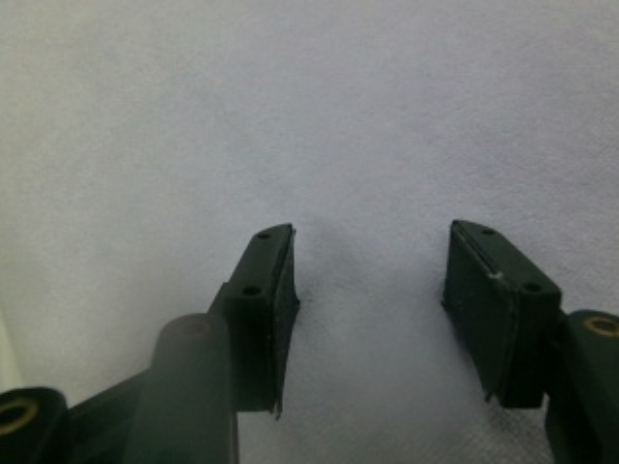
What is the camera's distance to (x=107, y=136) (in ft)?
0.584

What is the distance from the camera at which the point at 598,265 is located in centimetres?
11.3

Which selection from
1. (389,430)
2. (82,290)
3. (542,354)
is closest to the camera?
(542,354)

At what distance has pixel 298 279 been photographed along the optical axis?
0.123 m

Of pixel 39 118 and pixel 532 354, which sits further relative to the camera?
pixel 39 118

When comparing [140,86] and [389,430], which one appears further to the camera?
[140,86]

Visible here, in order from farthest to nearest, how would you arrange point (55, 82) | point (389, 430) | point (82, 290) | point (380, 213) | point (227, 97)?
1. point (55, 82)
2. point (227, 97)
3. point (82, 290)
4. point (380, 213)
5. point (389, 430)

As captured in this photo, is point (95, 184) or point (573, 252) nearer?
point (573, 252)

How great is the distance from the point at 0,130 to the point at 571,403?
0.230 metres

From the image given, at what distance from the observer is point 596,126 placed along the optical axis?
132 millimetres

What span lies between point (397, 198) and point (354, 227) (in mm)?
16

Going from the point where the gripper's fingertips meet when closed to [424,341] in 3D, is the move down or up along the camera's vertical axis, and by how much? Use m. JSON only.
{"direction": "down", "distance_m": 0.020}

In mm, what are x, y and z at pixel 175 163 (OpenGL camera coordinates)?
(-52, 27, -167)

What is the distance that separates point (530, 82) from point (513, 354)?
0.107 metres

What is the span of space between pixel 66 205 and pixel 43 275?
28 millimetres

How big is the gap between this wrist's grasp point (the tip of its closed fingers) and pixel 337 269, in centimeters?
1.2

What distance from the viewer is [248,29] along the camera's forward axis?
0.604 feet

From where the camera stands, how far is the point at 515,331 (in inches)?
2.69

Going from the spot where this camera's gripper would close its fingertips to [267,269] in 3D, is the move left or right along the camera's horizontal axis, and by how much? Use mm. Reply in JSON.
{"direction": "left", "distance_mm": 23}

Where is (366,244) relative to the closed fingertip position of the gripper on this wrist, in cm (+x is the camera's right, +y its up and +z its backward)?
(0.1, 0.3, -1.0)

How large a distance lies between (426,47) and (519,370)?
0.127 metres

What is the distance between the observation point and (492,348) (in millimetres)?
75

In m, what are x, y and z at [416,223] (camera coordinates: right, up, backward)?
(0.031, 0.003, -0.121)

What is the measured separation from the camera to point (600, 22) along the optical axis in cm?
14.3

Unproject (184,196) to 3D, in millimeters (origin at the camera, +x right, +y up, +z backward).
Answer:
(-46, 13, -158)

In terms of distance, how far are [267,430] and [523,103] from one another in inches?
5.02

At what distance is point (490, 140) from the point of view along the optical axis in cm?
12.8
